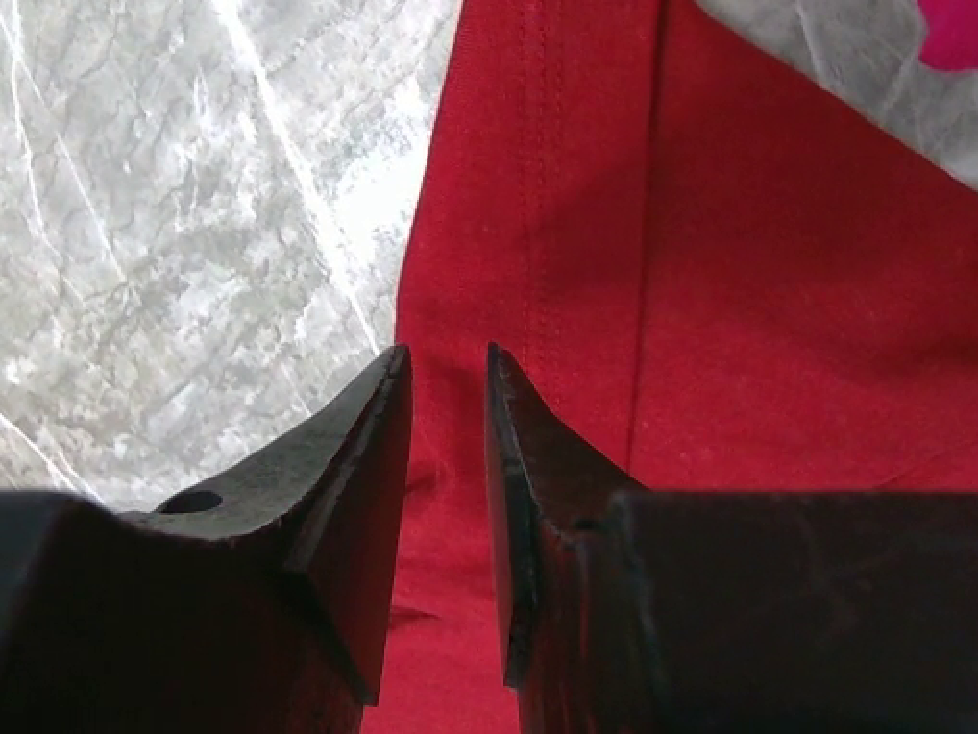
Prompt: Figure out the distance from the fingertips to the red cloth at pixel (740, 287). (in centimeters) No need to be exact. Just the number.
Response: 6

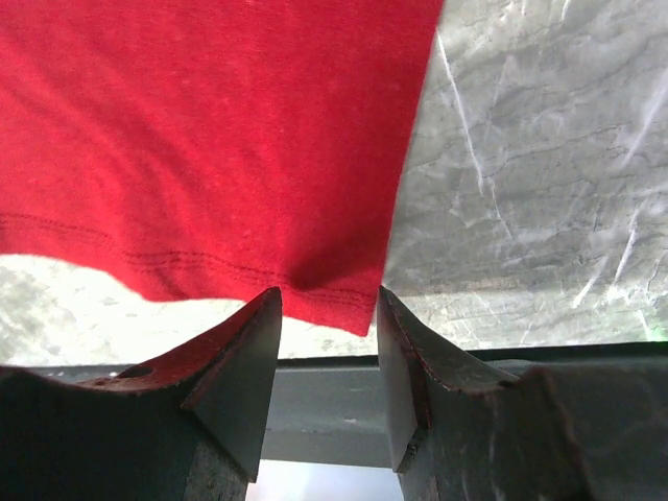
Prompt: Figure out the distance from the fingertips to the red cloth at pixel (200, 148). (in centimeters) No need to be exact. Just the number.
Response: 7

